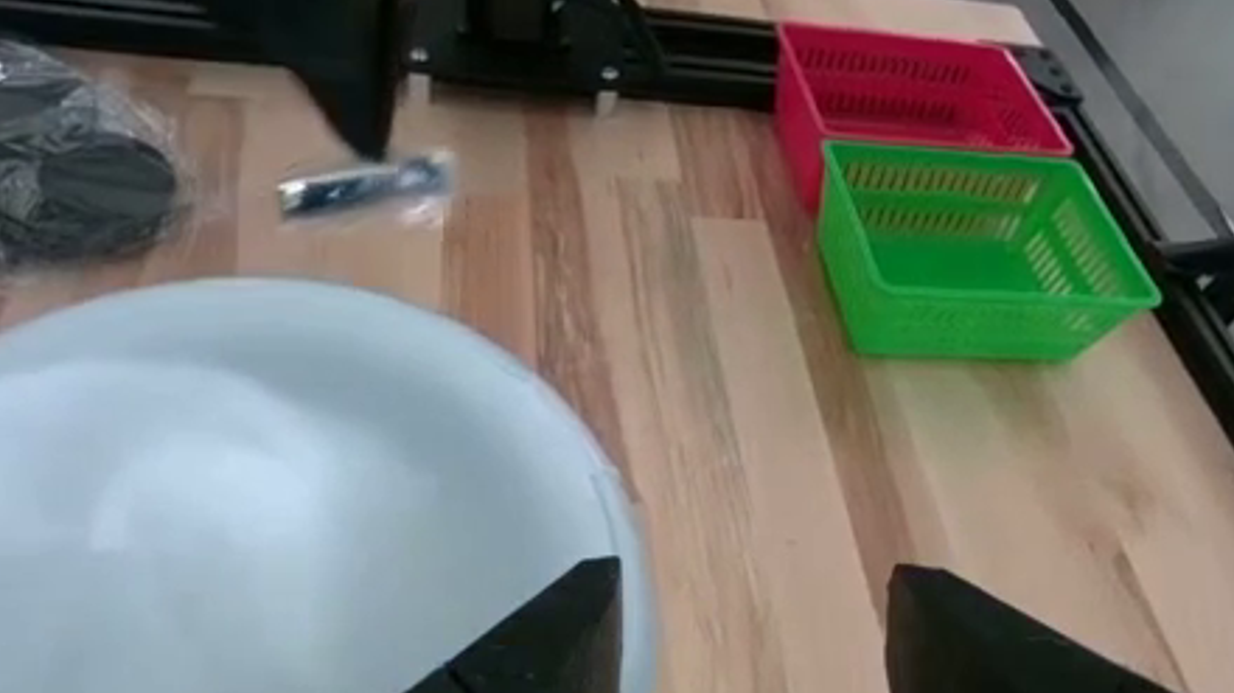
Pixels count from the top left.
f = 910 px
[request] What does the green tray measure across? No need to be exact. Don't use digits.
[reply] sixteen centimetres
